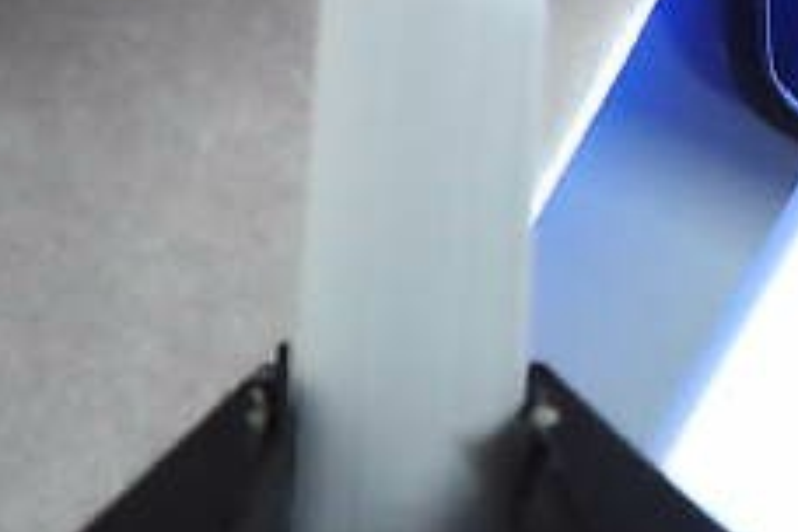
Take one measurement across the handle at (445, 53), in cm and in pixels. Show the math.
Actual size ≈ 1.7 cm
Endpoints: (320, 45), (544, 60)
Size in the image = sqrt((544 - 320)^2 + (60 - 45)^2) = 225 px
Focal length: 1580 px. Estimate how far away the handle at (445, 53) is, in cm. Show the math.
Distance = focal length * actual size / size in the image = 1580 * 1.7 / 225 = 11.9 cm
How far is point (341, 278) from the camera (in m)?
0.12
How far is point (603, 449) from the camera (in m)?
0.11
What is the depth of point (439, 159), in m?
0.12
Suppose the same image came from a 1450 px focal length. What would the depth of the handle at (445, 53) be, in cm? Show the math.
Distance = focal length * actual size / size in the image = 1450 * 1.7 / 225 = 11.0 cm
